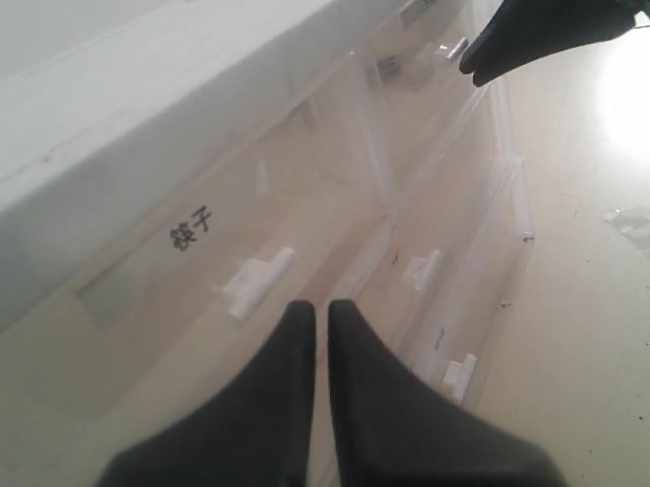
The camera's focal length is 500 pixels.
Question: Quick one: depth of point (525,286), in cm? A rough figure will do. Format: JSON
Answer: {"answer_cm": 35}

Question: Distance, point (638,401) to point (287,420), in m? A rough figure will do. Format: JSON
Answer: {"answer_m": 0.26}

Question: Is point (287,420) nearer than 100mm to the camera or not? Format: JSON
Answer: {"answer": true}

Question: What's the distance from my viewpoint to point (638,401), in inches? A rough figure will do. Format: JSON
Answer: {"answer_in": 10}

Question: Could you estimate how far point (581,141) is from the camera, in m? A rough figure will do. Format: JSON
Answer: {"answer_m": 0.47}

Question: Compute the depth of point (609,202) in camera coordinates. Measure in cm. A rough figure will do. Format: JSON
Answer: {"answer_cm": 39}

